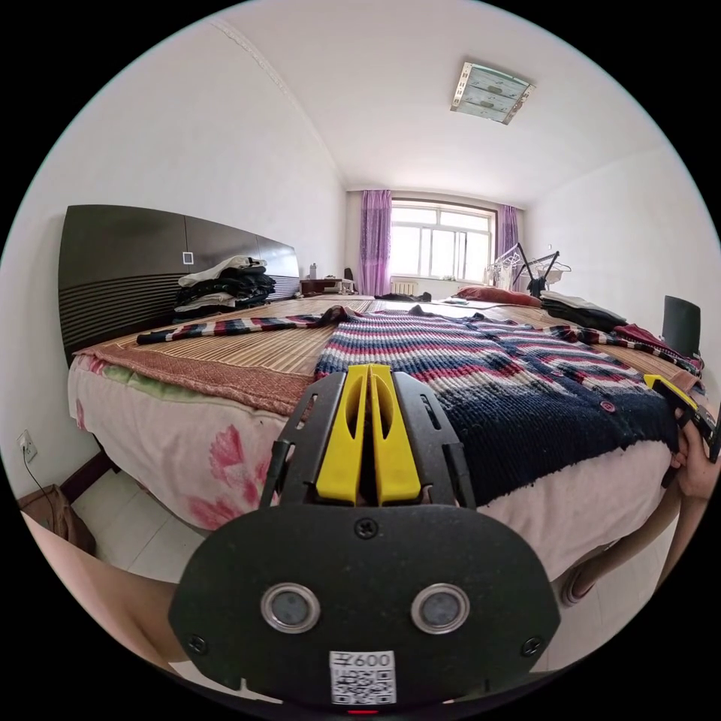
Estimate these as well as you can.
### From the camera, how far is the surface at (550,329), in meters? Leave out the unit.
0.587

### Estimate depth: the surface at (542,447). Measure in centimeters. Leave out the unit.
12.1

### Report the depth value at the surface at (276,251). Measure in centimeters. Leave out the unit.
194.8

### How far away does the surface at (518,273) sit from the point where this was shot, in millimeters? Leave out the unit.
3241

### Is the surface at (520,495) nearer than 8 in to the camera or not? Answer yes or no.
yes

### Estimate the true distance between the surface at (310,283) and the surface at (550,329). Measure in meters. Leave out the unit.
2.622

